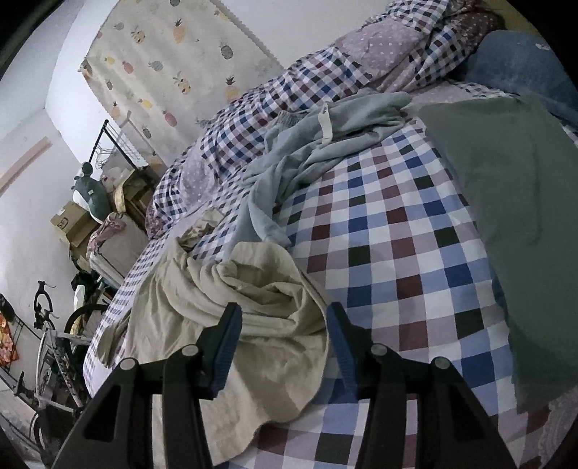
Input: Of the surface at (301,197) and the surface at (379,309), which has the smaller depth? Format: JSON
Output: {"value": "surface at (379,309)"}
Input: Depth reading at the surface at (307,212), in centimetres? Format: JSON
Output: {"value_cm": 33.7}
Input: What's the z-distance of the surface at (136,188) from the camera, in centimetres? Format: JSON
Output: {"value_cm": 134.5}
Input: What's nearer the camera in this picture, the surface at (266,235) or the surface at (130,101)? Format: JSON
Output: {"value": "surface at (266,235)"}
Input: The surface at (379,309) from the surface at (222,339), distance, in centimetres? Format: JSON
Output: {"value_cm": 15.2}
Input: How far would I have to move to get from the surface at (136,188) to the surface at (266,235) in a straight line, in centimetres? Format: JSON
Output: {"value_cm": 159.3}
Input: So how far away from us is the surface at (222,339) in this picture, in centimetres? Format: JSON
Output: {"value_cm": 8.5}
